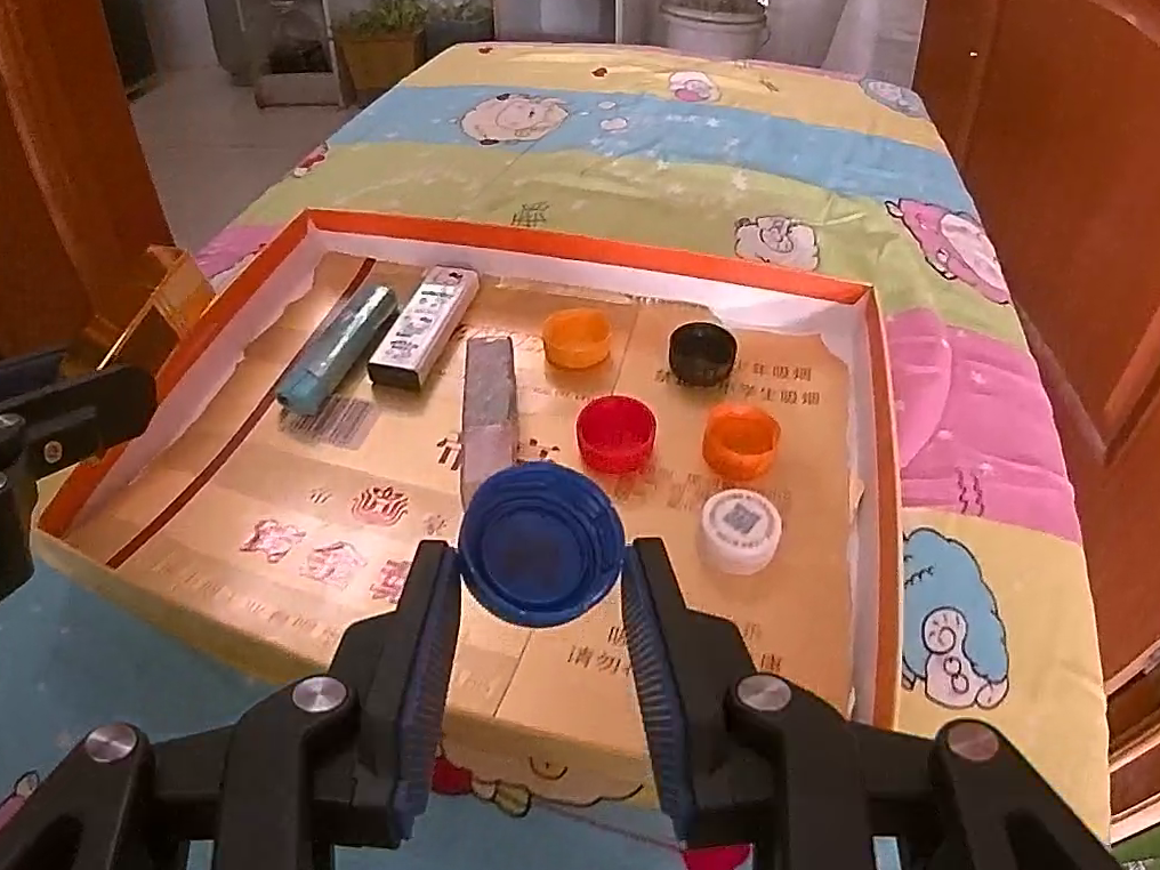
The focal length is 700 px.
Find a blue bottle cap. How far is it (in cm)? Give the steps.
Location: (541, 547)
Opposite edges: (541, 461), (541, 628)
Size in the image = 628 - 461 = 167 px
True size: about 3.1 cm
Depth = focal length * true size / size in the image = 700 * 3.1 / 167 = 13.0 cm
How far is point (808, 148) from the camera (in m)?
0.481
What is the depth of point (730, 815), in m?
0.063
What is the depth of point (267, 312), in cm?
34.6
